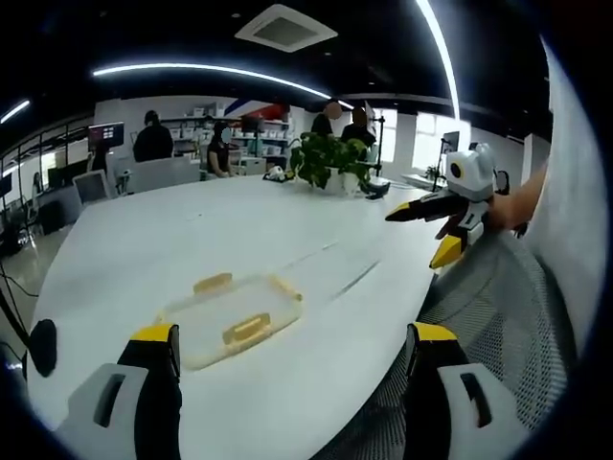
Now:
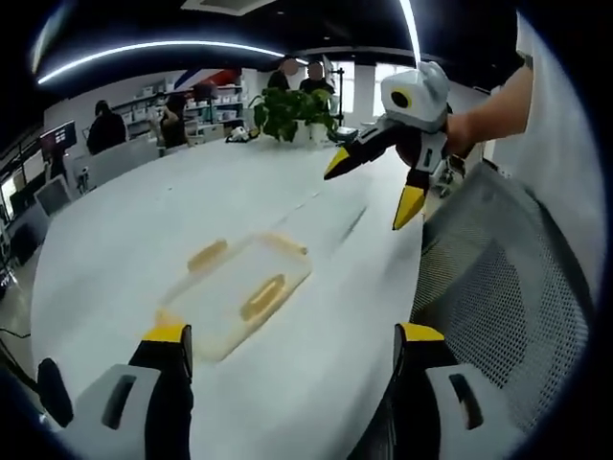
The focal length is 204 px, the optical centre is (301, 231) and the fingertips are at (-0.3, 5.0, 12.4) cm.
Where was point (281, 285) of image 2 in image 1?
[265, 322]
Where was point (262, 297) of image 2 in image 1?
[245, 328]
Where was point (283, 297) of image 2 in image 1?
[266, 333]
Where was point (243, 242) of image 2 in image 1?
[245, 280]
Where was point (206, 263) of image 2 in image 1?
[209, 289]
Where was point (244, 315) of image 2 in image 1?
[226, 339]
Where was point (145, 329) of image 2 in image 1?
[139, 326]
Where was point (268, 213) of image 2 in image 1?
[281, 255]
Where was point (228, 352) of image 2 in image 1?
[207, 364]
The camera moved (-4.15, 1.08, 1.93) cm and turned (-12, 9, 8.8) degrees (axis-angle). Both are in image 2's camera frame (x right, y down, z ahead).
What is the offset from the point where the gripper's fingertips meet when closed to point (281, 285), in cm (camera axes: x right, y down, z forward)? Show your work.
Same point in image 1: (265, 322)
Lens distortion: small
With the camera's turn undone = (265, 322) rotated by (12, -9, -8.8) degrees = (245, 283)
Shift in x = 245 - 281 = -36 px
Pixels from centre = 245 - 301 = -56 px
Depth = (focal length × move right - pixels from centre × move ahead) / shift = (204 × (-4.15) - (-56) × 1.93) / (-36) = (-846.6 - (-108.08)) / (-36) = -738.52 / (-36) = 20.5 cm
Right of the camera ≈ -2.2 cm
Down from the camera ≈ 5.5 cm
From the fingertips = (right, down, depth) - fingertips = (-2.2, 5.5, 20.5) - (-0.3, 5.0, 12.4) = (-1.9, 0.5, 8.1) cm
Between the fingers? no
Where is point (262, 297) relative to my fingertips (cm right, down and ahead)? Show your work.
Same point in image 1: (245, 328)
Lens distortion: too large to triangulate
Depth ≈ 18.0 cm
Right of the camera ≈ -3.6 cm
Down from the camera ≈ 6.1 cm
From the fingertips = (right, down, depth) - fingertips = (-3.6, 6.1, 18.0) - (-0.3, 5.0, 12.4) = (-3.3, 1.1, 5.6) cm
Between the fingers? no
